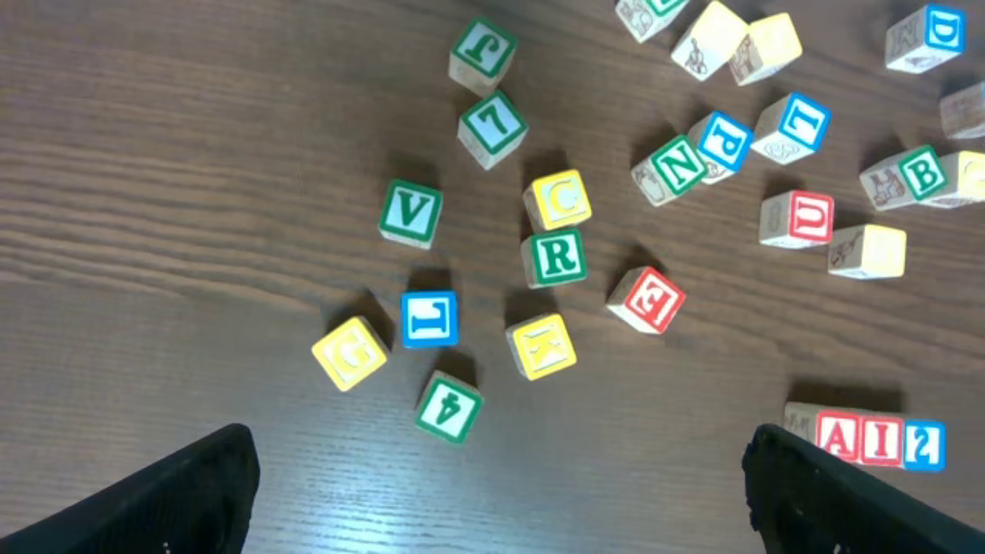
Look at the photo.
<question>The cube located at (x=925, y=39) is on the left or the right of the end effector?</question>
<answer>right</answer>
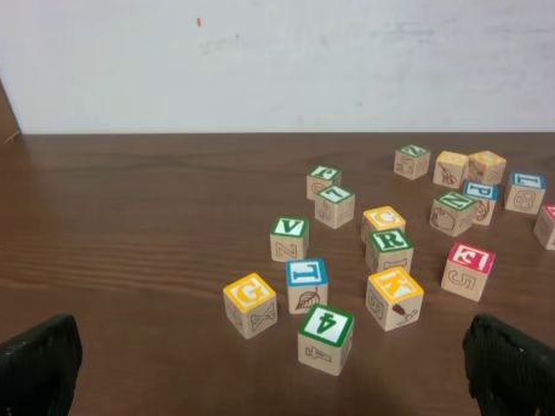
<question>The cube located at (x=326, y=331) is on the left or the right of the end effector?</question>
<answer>right</answer>
